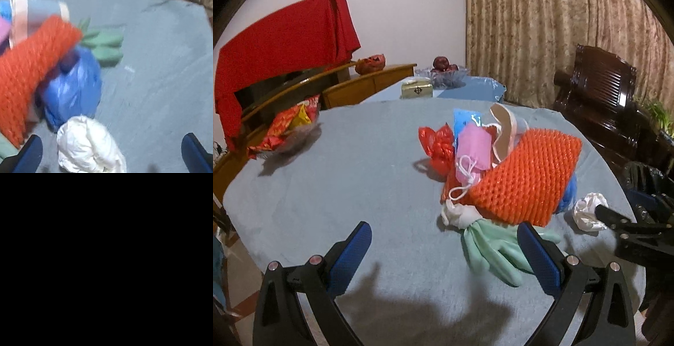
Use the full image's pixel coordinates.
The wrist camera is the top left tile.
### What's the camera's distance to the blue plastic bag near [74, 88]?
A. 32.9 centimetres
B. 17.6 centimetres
B.

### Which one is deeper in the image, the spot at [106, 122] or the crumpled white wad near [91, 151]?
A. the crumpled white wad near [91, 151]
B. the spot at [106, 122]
B.

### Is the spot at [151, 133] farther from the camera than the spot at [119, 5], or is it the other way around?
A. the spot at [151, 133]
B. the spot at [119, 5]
B.

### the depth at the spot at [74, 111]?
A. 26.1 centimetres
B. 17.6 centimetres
B.

